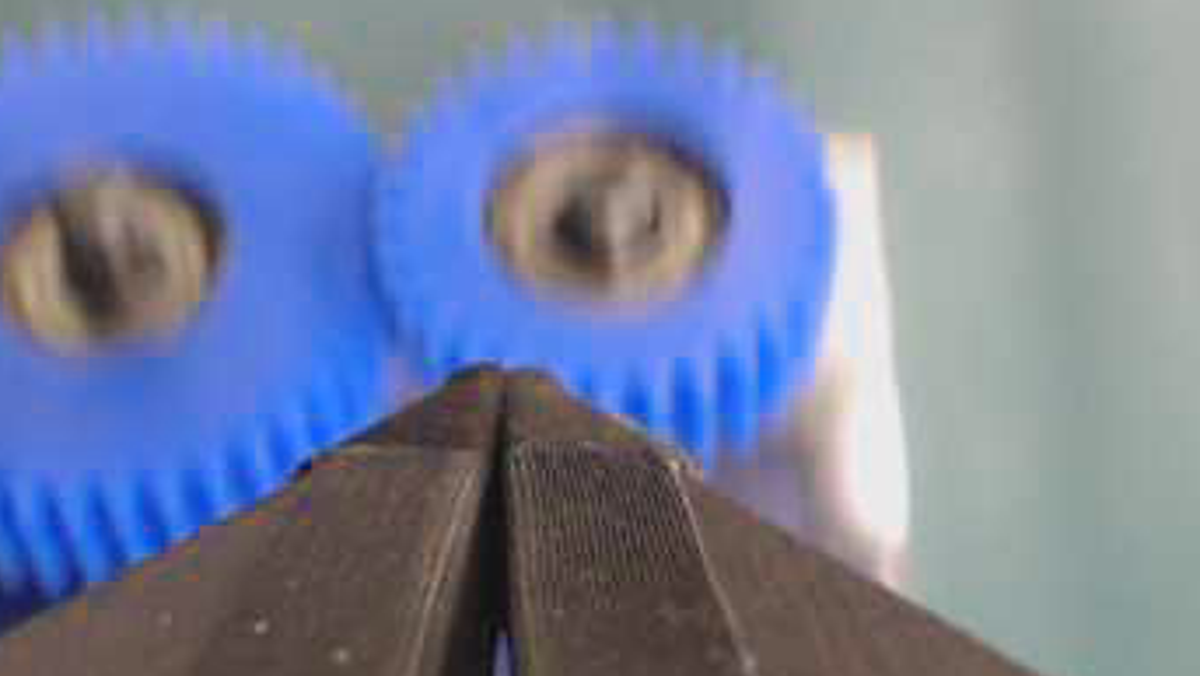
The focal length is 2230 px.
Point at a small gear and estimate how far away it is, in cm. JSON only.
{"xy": [603, 215], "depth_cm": 28.9}
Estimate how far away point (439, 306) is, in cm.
28.0
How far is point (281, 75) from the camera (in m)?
0.313
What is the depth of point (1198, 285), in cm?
36.5
